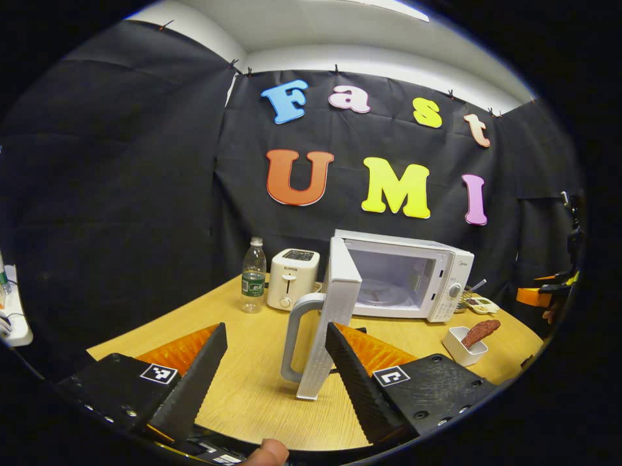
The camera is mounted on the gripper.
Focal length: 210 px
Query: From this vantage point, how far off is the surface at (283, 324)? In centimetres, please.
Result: Close to 44.2 centimetres.
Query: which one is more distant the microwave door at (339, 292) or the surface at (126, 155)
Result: The surface at (126, 155), it's more distant.
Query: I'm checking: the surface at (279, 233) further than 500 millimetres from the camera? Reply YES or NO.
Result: YES
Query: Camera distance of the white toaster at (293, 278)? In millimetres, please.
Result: Approximately 501 millimetres.
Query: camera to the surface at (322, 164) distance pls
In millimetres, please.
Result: About 894 millimetres from the camera.
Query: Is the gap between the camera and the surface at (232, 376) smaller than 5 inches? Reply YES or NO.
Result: NO
